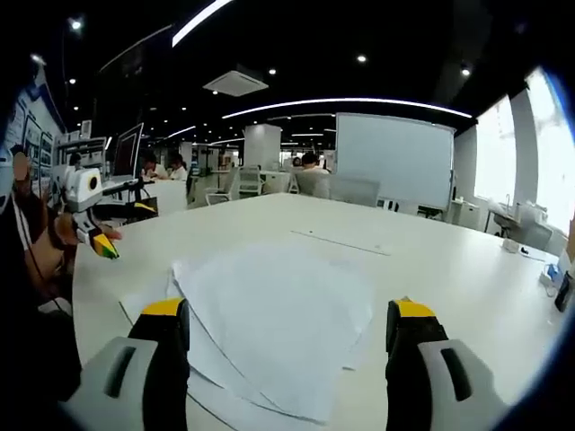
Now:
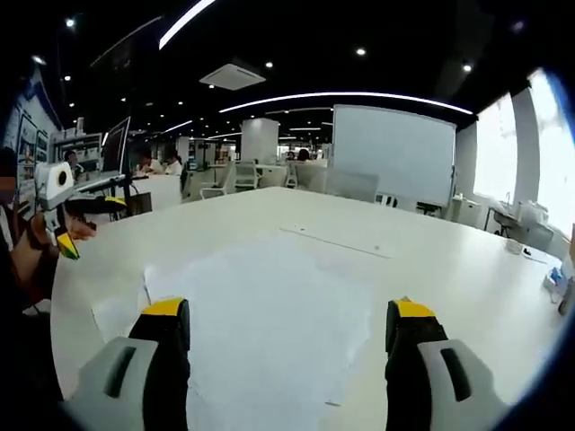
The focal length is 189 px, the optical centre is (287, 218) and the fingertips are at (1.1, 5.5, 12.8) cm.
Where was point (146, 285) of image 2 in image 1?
[176, 279]
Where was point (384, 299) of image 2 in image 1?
[385, 298]
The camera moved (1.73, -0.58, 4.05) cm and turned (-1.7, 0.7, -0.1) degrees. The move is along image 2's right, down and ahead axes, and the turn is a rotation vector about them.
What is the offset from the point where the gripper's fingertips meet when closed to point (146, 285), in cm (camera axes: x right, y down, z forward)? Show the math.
Same point in image 1: (176, 279)
Lens distortion: too large to triangulate
Depth by eye ≈ 20.7 cm
Right of the camera ≈ -20.6 cm
Down from the camera ≈ 9.8 cm
Offset = (right, down, depth) − fingertips = (-20.6, 9.8, 20.7) − (1.1, 5.5, 12.8) = (-21.7, 4.3, 7.9) cm
If I closed now, would that point be between the fingertips? no
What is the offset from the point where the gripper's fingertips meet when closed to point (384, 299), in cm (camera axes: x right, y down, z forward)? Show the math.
Same point in image 1: (385, 298)
Lens distortion: too large to triangulate
Depth by eye ≈ 23.9 cm
Right of the camera ≈ 14.5 cm
Down from the camera ≈ 12.2 cm
Offset = (right, down, depth) − fingertips = (14.5, 12.2, 23.9) − (1.1, 5.5, 12.8) = (13.4, 6.7, 11.1) cm
If I closed now, would that point be between the fingertips? no
